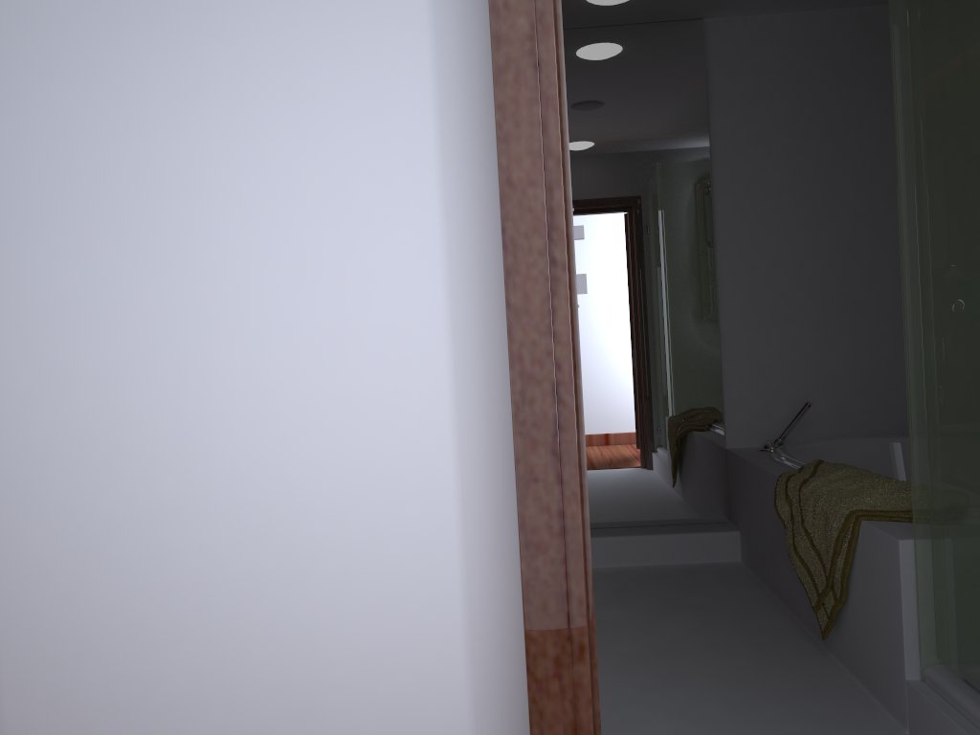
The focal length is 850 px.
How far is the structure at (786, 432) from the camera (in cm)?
354.8
